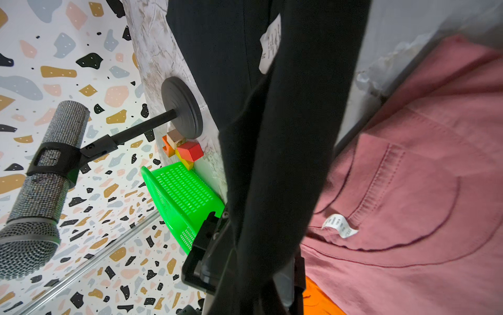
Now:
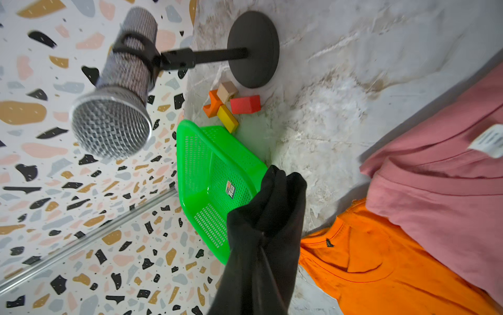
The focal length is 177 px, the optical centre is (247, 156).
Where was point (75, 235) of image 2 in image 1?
[85, 257]
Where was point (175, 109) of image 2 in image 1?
[149, 142]
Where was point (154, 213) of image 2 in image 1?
[154, 227]
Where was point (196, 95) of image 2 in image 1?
[160, 133]
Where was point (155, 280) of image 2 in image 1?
[158, 288]
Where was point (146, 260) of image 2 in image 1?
[150, 271]
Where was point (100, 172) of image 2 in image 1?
[91, 207]
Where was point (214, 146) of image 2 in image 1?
[165, 193]
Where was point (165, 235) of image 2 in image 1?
[165, 246]
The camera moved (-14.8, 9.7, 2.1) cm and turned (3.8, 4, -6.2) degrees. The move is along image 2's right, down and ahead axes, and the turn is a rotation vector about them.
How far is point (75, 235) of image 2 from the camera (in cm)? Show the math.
Same point in image 1: (85, 257)
Lens distortion: small, but non-square pixels can throw off triangulation
Depth ≈ 66.4 cm
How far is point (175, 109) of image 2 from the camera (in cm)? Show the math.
Same point in image 1: (149, 142)
Lens distortion: small
Without the rotation = (149, 142) rotated by (-3.8, -4, 6.2) degrees = (134, 142)
Parallax in x = 134 - 175 = -41 px
Pixels from centre = 134 - 247 = -113 px
Depth = (focal length * move right - pixels from centre * move ahead) / parallax = (177 * (-14.8) - (-113) * 2.1) / (-41) = (-2619.6 - (-237.3)) / (-41) = -2382.3 / (-41) = 58.1 cm
